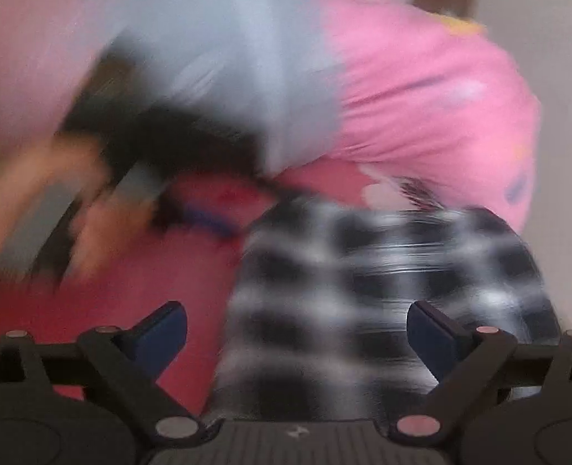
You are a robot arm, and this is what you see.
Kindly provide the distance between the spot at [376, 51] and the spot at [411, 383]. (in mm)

Somewhere around 350 millimetres.

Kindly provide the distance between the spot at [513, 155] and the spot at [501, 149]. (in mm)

Somewhere around 20 millimetres.

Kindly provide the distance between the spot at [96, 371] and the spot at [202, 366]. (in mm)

Somewhere around 181 millimetres.

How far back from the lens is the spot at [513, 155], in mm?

426 millimetres.

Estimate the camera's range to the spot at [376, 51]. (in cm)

41.3 centimetres, roughly.

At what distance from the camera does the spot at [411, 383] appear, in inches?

About 8.2 inches from the camera.

